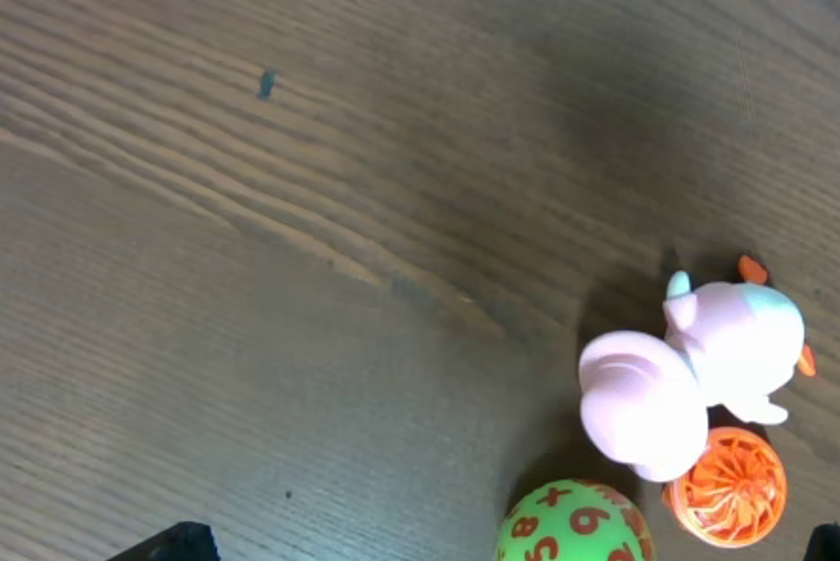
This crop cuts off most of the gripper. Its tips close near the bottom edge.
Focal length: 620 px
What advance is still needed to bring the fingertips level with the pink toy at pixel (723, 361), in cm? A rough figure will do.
16 centimetres in the pointing direction.

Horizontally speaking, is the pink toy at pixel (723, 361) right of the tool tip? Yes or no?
yes

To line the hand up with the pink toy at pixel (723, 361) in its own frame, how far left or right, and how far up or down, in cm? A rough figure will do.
You'd move 10 centimetres right and 5 centimetres down.

